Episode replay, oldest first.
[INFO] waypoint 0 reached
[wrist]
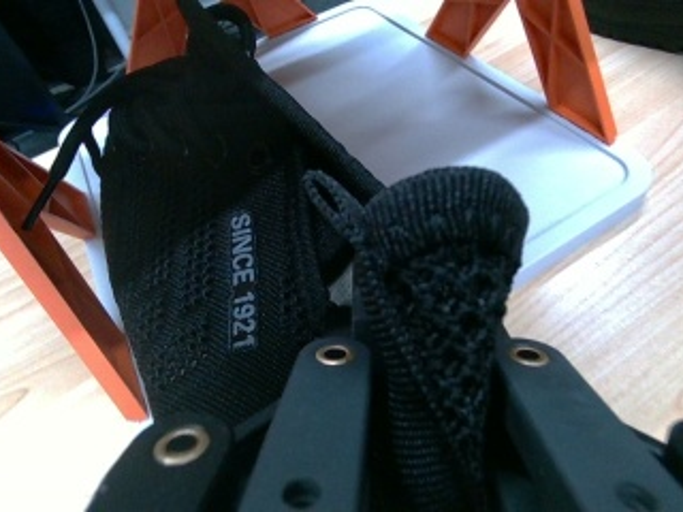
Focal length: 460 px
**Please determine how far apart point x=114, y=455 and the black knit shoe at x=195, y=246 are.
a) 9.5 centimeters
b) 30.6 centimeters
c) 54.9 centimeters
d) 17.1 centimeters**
a

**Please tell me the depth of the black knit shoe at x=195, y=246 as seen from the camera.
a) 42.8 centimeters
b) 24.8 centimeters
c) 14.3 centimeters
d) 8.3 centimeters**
c

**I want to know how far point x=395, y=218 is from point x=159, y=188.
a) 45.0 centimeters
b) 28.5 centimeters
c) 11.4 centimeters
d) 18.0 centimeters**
c

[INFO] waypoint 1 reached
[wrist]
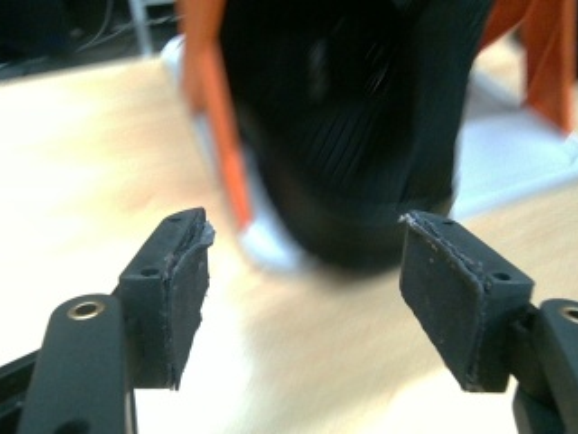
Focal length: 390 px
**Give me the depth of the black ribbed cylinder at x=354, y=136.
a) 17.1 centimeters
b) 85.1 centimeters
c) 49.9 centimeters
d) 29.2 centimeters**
a

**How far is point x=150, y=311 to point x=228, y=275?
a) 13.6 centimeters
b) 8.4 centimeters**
a

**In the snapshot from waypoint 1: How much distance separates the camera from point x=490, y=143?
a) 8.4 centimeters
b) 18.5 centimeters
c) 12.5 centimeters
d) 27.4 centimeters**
d

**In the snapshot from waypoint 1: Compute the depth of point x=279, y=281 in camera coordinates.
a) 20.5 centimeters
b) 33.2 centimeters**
a

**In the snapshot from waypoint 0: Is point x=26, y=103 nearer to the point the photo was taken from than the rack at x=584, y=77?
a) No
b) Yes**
a

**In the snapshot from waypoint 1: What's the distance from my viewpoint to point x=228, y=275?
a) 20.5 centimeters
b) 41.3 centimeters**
a

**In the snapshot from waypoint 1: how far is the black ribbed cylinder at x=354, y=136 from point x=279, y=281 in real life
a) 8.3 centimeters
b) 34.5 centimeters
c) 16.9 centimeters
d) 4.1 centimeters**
a

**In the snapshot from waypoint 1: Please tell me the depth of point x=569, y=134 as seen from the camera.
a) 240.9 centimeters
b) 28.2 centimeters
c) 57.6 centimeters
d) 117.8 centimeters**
b

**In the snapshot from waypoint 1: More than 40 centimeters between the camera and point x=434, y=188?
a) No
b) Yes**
a

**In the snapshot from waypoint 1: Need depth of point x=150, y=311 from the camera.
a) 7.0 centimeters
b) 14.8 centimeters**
a

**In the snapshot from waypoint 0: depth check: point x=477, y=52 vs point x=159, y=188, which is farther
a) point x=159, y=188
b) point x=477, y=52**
b

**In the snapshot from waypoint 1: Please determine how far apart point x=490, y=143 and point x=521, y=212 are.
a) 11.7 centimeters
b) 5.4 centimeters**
b

